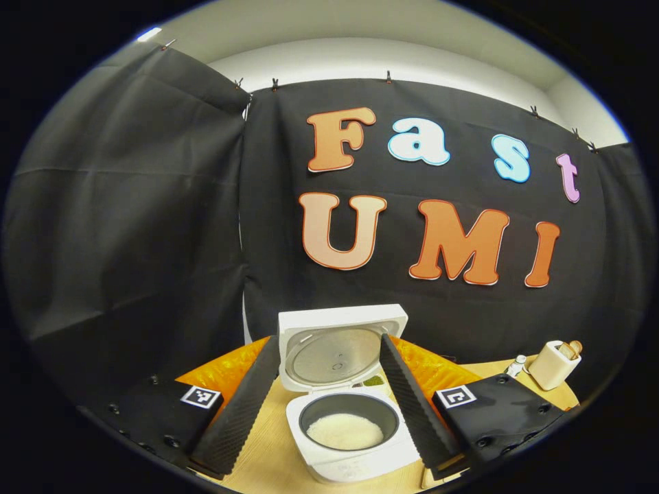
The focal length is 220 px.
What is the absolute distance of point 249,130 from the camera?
29.59 inches

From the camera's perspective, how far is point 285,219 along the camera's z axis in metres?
0.78

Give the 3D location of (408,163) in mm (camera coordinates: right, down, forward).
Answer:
(249, -297, 613)

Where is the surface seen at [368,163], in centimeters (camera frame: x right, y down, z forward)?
(12.5, -30.0, 64.3)

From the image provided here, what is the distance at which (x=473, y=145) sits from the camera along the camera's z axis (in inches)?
21.61

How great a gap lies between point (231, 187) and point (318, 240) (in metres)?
0.44

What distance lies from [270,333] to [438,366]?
95.0 centimetres

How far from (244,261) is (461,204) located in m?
0.86

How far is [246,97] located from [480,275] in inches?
47.50

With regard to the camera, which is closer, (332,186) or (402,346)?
(402,346)

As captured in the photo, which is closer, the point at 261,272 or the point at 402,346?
the point at 402,346

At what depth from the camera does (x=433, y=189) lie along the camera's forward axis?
604 millimetres

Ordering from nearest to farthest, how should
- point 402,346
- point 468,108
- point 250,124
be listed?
1. point 402,346
2. point 468,108
3. point 250,124

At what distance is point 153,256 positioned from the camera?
0.48m

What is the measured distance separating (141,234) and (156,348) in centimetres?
41.0

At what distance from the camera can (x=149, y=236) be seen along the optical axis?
0.47 metres

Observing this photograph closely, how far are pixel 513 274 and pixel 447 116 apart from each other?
25.82 inches

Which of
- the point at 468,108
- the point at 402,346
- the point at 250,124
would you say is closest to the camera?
the point at 402,346

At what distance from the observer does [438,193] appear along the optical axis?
0.60m

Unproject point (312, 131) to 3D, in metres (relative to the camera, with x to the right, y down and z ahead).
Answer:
(-0.059, -0.464, 0.677)

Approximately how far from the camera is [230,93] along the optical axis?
2.010ft

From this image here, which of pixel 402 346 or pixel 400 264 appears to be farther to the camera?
pixel 400 264

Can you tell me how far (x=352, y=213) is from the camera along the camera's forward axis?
2.203 ft
